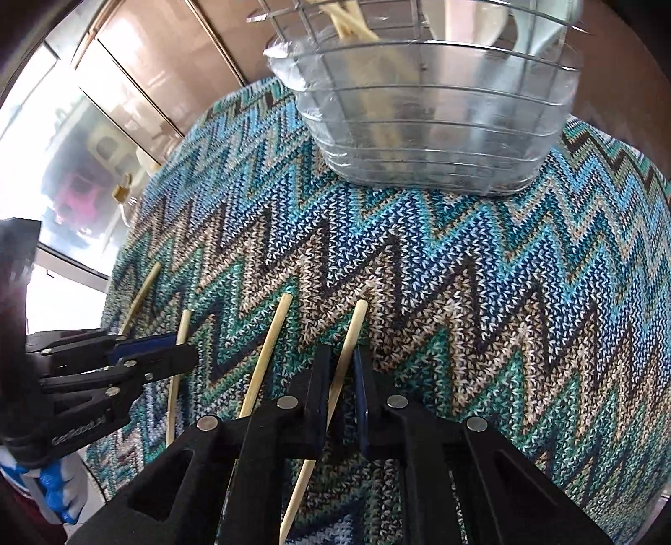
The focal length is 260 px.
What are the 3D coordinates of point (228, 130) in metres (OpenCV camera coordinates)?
(-0.115, -0.157, 0.209)

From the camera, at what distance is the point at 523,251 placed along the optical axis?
0.371ft

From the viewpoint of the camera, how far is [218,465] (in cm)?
5.5

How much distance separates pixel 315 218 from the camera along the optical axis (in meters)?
0.150

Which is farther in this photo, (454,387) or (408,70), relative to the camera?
(454,387)

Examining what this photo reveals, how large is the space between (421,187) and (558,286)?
3.80 inches

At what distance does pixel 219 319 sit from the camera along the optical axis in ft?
0.487

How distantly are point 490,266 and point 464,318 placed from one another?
31 mm

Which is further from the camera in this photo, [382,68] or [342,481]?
[342,481]

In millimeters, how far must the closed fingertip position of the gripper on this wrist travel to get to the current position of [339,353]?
6

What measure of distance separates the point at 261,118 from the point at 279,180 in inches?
3.86

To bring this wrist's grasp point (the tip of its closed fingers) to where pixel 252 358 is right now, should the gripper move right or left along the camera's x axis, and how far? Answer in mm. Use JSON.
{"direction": "left", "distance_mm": 51}

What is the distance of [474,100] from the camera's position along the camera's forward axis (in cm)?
7.1

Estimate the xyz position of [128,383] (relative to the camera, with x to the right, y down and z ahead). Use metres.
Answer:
(-0.108, 0.049, 0.091)

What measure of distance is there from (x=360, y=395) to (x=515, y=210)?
132 mm

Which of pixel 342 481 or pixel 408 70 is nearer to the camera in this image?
pixel 408 70

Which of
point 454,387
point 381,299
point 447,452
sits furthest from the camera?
point 381,299

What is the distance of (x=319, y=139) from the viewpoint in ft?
0.410

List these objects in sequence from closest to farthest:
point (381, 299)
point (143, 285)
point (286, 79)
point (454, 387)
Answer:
point (286, 79) → point (454, 387) → point (381, 299) → point (143, 285)

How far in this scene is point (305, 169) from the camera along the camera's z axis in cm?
16.4

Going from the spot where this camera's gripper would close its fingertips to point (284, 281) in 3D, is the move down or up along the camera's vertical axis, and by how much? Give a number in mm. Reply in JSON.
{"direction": "up", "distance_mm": 39}

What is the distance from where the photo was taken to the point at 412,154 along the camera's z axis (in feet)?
0.371

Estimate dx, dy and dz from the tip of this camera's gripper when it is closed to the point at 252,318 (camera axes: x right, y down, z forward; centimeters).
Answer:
(-5.3, -1.8, 1.3)

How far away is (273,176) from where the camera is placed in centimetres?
16.9

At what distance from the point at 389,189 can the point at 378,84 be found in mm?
72

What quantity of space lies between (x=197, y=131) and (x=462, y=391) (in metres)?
0.336

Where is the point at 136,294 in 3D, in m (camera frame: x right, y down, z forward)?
(-0.184, 0.008, 0.179)
